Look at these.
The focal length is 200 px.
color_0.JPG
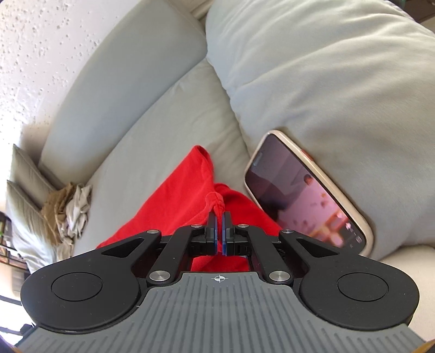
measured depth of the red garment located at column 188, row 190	28 cm
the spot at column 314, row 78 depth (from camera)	17 cm
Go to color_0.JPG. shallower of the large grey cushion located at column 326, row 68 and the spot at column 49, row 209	The large grey cushion located at column 326, row 68
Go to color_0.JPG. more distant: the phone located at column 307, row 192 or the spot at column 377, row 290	The phone located at column 307, row 192
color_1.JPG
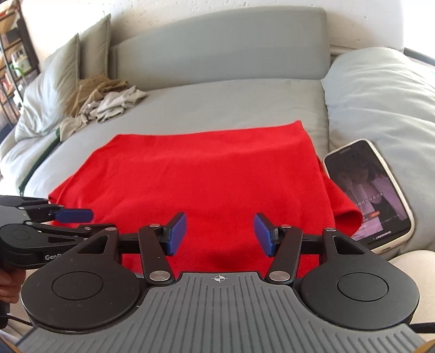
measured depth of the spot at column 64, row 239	13 cm
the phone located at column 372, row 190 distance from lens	19 cm
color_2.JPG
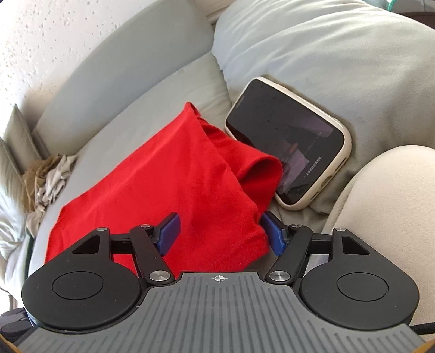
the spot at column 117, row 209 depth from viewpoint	24 cm
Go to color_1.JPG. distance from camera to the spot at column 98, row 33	66 cm
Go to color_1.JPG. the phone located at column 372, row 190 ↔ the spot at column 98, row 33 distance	113 cm
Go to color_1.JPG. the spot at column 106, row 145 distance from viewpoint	37 cm
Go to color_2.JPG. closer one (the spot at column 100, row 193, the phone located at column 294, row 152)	The phone located at column 294, row 152
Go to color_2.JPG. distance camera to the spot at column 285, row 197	17 cm
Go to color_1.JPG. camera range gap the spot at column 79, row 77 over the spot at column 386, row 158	51 cm
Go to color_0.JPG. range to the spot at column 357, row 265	6 cm
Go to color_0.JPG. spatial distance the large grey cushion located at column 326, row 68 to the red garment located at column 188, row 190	23 cm
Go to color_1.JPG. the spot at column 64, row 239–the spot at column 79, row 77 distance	96 cm
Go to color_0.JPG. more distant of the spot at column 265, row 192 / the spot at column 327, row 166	The spot at column 265, row 192
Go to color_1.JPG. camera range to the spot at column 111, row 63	77 cm
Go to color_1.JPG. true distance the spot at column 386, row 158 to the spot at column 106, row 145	49 cm
